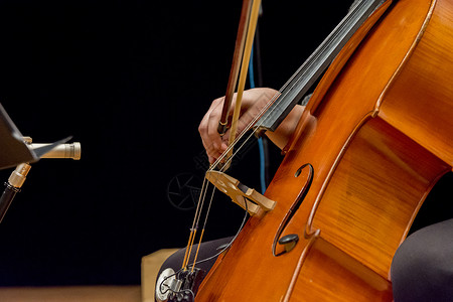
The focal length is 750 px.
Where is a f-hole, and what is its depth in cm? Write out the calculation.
Location: (293, 210)
Edges: (276, 256), (310, 164)
Size in pixels = √((310 - 276)² + (256 - 164)²) = 98 px
Real size ≈ 13.0 cm
Distance from the camera = focal length · real size / size in pixels = 750 · 13.0 / 98 = 99.5 cm
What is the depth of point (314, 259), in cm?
92.7
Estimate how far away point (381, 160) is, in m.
1.001
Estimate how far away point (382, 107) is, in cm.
99.3
